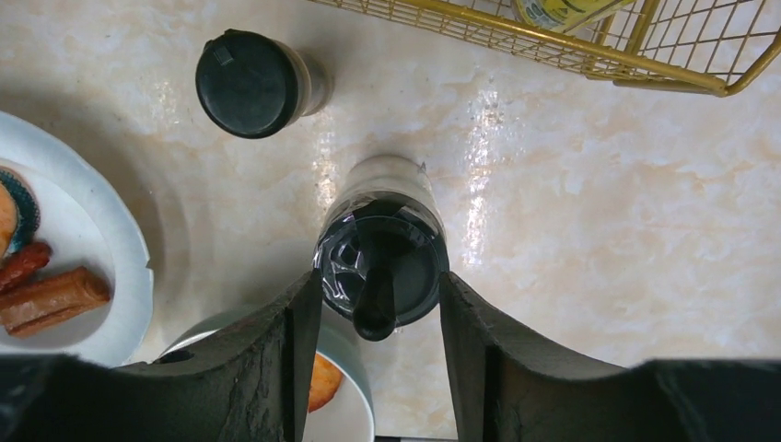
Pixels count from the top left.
In the real world, how wide is the glossy black cap @ (245, 73)?
=> ~0.040 meters.
i need the depth for the white ribbed-rim plate @ (76, 225)
=> ~0.282 meters.
Using depth, how far is the white ribbed-rim plate @ (76, 225) from the glossy black cap @ (245, 73)?
=> ~0.220 meters.
